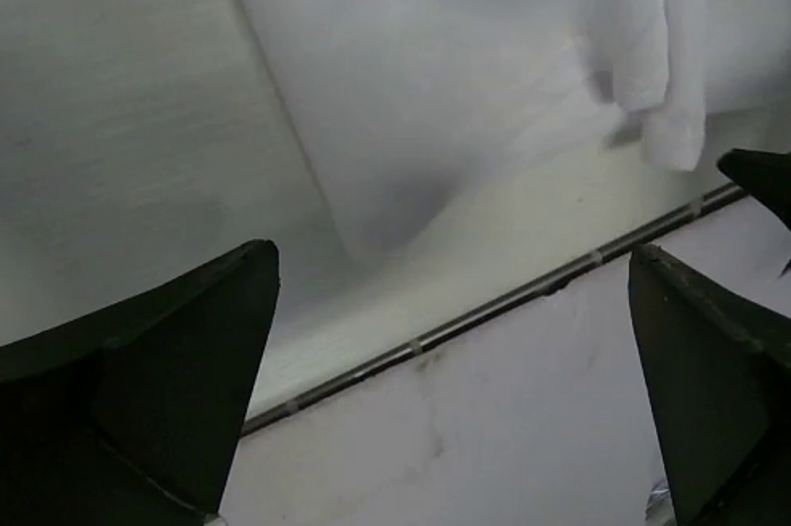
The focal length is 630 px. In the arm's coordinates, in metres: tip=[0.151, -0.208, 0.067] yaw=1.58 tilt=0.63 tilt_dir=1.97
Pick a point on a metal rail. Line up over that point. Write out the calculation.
Metal rail: pixel (501, 300)
Going straight down, the gripper lands at: (352, 148)
Error right in the picture: about 0.056 m
Error up in the picture: about -0.102 m
Picture right, in the arm's axes = (cos(yaw), sin(yaw)) = (cos(1.58), sin(1.58)) = (-0.009, 1.000)
Picture up, in the arm's axes = (-sin(yaw), cos(yaw)) = (-1.000, -0.009)
Move = error right * picture right + error up * picture up = 0.056 * (-0.009, 1.000) + (-0.102) * (-1.000, -0.009) = (0.101, 0.057) m
Goal = tip + move = (0.151, -0.208) + (0.101, 0.057) = (0.252, -0.151) m
Length of the move = sqrt(0.101^2 + 0.057^2) = 0.116 m
Lined up before the move (within 0.02 m)? 0.116 >= 0.02, so no
